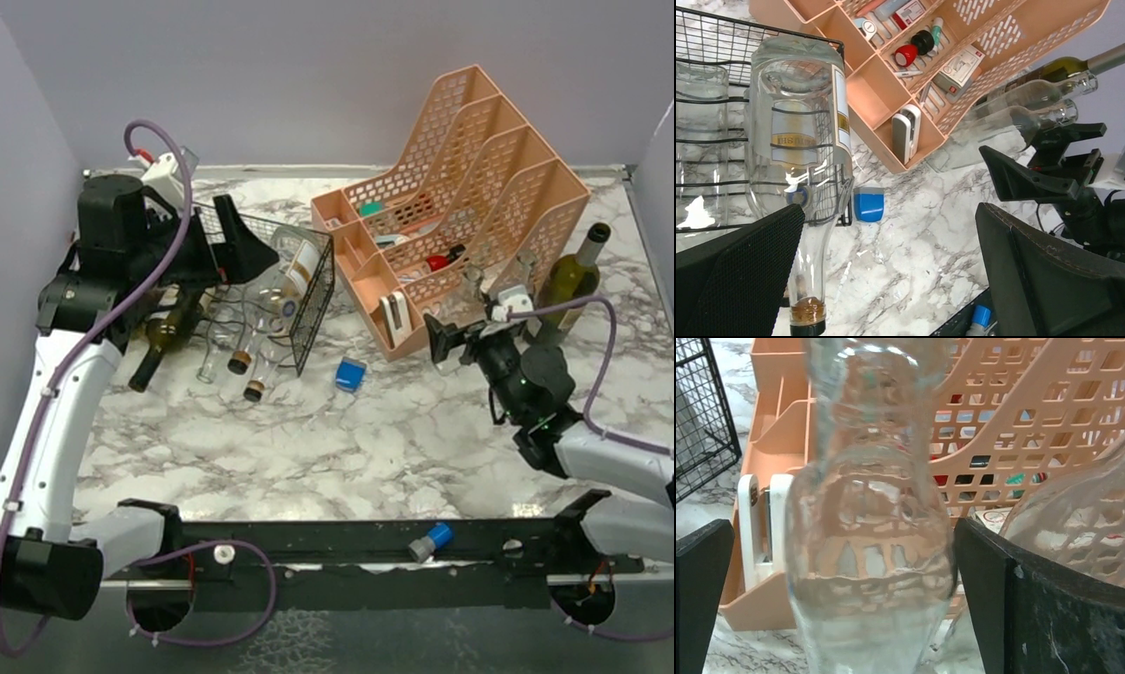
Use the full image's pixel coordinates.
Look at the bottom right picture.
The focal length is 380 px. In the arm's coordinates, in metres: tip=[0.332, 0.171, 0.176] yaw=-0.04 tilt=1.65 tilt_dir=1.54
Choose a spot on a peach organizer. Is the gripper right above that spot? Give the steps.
Peach organizer: pixel (1043, 373)
Where the gripper would land: (847, 666)
Error right in the picture ~ 0.116 m
Error up in the picture ~ 0.112 m
Picture right, in the arm's axes = (cos(yaw), sin(yaw)) = (cos(-0.04), sin(-0.04)) = (0.999, -0.040)
Picture up, in the arm's axes = (-sin(yaw), cos(yaw)) = (0.040, 0.999)
Move = error right * picture right + error up * picture up = 0.116 * (0.999, -0.040) + 0.112 * (0.040, 0.999) = (0.120, 0.107) m
New position = tip + move = (0.332, 0.171) + (0.120, 0.107) = (0.452, 0.278) m
Distance to move = sqrt(0.120**2 + 0.107**2) = 0.161 m
Lined up (within 0.02 m)? 0.161 >= 0.02, so no
